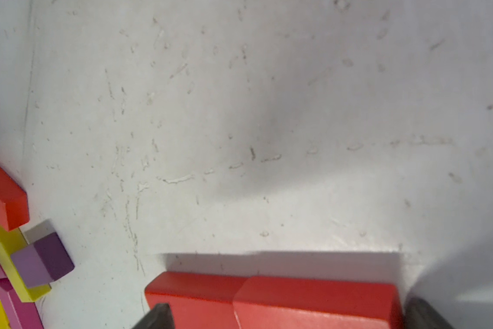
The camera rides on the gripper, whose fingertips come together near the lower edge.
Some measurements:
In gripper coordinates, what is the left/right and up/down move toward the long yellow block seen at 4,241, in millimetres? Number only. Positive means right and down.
-231, 78
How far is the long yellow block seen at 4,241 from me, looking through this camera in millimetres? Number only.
237
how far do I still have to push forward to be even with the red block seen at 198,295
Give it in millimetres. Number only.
26
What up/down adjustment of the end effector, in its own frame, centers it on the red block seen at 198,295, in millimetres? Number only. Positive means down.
22
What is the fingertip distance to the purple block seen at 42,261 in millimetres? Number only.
202
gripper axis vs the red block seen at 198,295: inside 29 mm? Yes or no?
No.
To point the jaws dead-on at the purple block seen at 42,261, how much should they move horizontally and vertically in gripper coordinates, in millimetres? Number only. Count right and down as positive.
-171, 65
